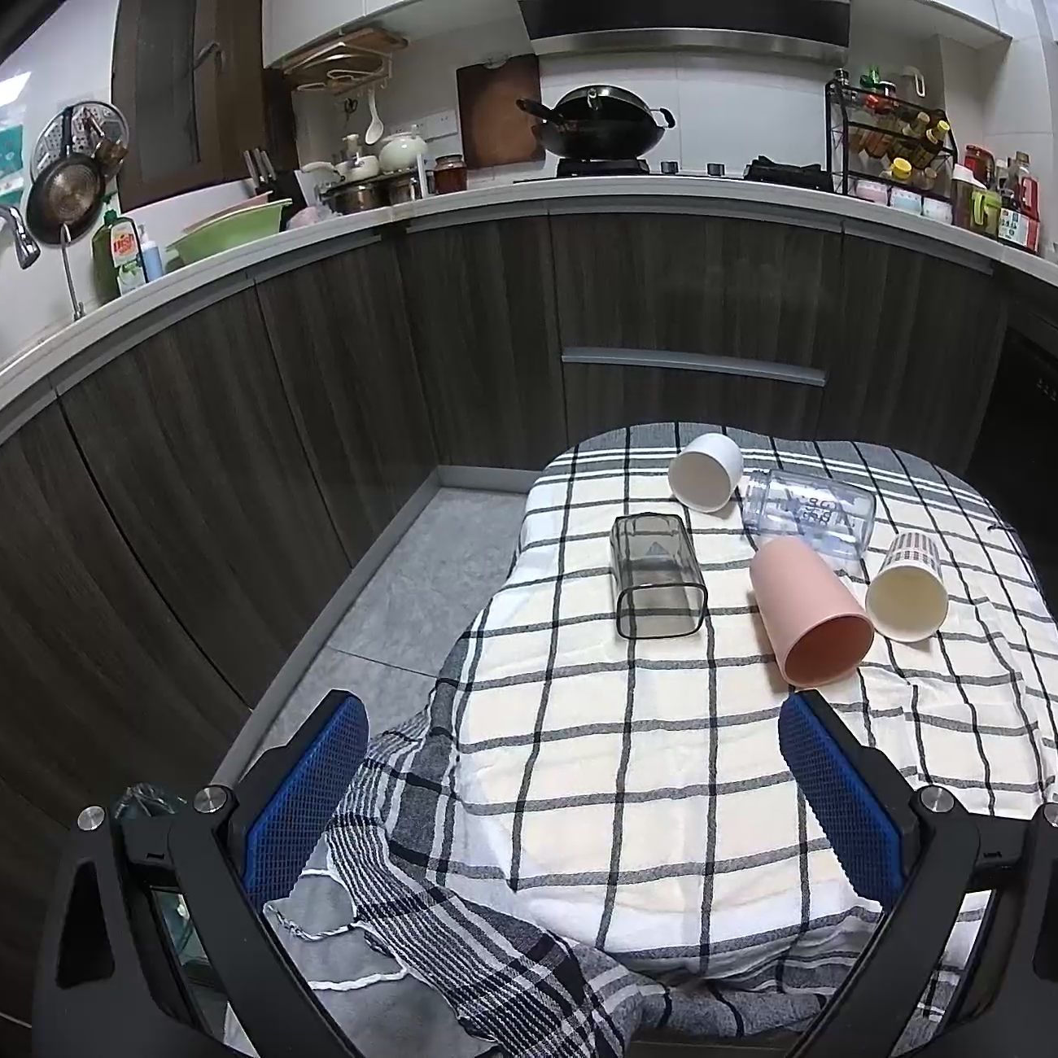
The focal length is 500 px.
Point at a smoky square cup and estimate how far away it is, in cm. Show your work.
Pixel: (657, 587)
Opposite edges: (612, 580), (700, 571)
Size in pixels = √((700 − 612)² + (580 − 571)²) = 88 px
Real size ≈ 7.8 cm
Distance from the camera = focal length × real size / size in pixels = 500 × 7.8 / 88 = 44.3 cm
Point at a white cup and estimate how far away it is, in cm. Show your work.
Pixel: (706, 470)
Opposite edges: (690, 508), (720, 434)
Size in pixels = √((720 − 690)² + (508 − 434)²) = 80 px
Real size ≈ 8.2 cm
Distance from the camera = focal length × real size / size in pixels = 500 × 8.2 / 80 = 51.2 cm
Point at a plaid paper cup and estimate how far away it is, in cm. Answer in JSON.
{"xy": [909, 587], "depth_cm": 33.2}
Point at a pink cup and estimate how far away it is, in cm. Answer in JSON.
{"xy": [811, 623], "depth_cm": 29.5}
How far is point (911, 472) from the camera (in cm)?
53.9
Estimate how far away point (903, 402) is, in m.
0.904
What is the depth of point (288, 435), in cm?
79.9
